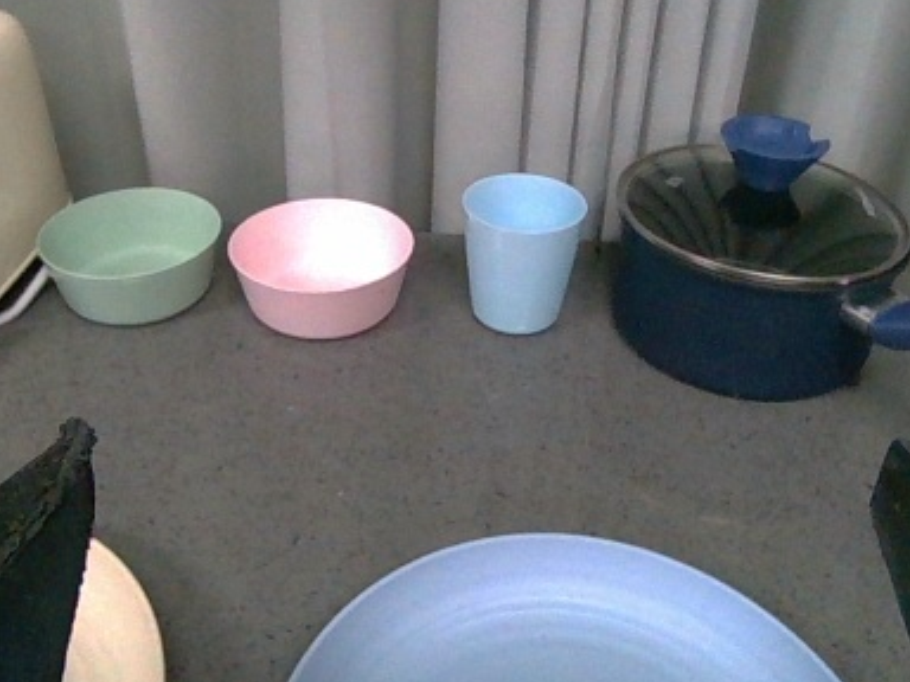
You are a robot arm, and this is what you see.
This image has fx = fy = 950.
Must the jaws be moved left so they line up with the light blue plate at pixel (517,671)?
=> no
Tell me whether the hand should shift up or down, as the wrist camera sees it, to point at the light blue plate.
=> down
